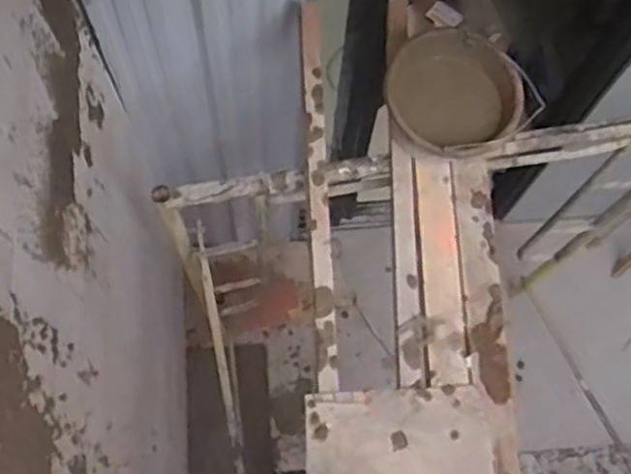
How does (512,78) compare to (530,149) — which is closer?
(512,78)

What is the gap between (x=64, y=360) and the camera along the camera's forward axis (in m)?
1.294

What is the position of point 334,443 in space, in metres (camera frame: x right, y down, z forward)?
(0.032, 0.354, 1.270)

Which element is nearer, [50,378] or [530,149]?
[50,378]

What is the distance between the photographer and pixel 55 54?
1.351 meters

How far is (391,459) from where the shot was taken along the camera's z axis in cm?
128.6

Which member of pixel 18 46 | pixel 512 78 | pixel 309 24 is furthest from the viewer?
pixel 309 24

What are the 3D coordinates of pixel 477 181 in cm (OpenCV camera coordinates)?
(31.8, -11.0, 144.7)

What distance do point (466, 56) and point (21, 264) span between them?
0.859 m

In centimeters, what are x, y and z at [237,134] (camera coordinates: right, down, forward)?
(-24.3, -31.9, 228.2)

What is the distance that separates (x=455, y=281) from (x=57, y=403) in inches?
29.01

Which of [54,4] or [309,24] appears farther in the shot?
[309,24]

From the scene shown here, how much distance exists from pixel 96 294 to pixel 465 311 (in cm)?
77.4

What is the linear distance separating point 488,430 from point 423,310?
0.245 meters

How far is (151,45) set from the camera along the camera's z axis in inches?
70.80

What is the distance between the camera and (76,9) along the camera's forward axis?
156.3 cm

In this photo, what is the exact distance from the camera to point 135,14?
1.652 meters

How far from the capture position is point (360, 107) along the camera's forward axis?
7.682ft

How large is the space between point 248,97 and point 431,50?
2.690 feet

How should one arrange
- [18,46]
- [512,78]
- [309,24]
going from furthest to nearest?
[309,24], [512,78], [18,46]

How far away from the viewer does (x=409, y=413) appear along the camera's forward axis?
1.308 metres

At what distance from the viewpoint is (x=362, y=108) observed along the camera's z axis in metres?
2.340

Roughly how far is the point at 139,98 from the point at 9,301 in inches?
42.66
